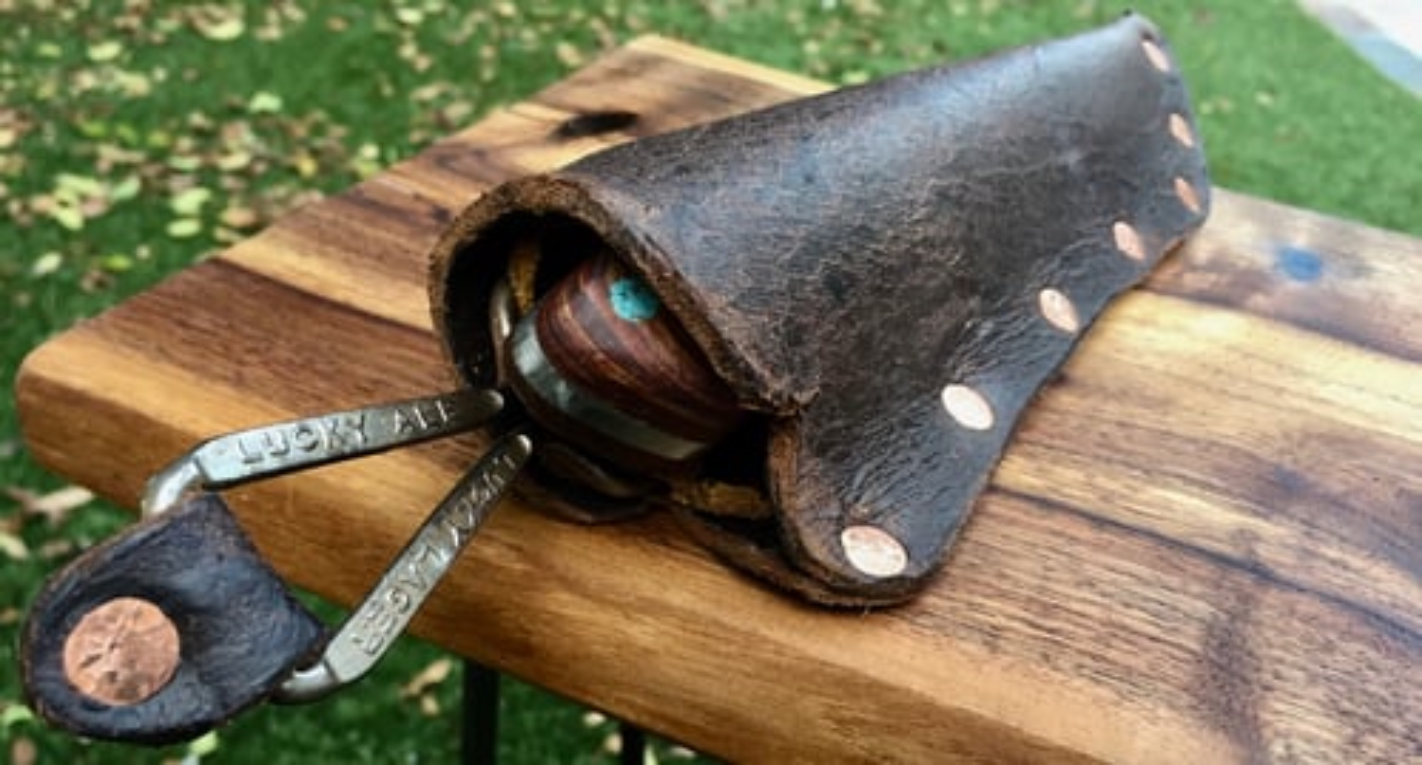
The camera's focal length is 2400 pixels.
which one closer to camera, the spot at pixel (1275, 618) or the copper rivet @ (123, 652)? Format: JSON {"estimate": "copper rivet @ (123, 652)"}
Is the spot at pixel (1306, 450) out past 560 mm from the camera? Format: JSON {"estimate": false}
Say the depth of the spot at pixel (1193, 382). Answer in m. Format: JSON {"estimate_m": 0.386}
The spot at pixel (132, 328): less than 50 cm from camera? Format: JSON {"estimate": true}
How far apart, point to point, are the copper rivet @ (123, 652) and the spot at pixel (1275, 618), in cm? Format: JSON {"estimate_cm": 15.7}
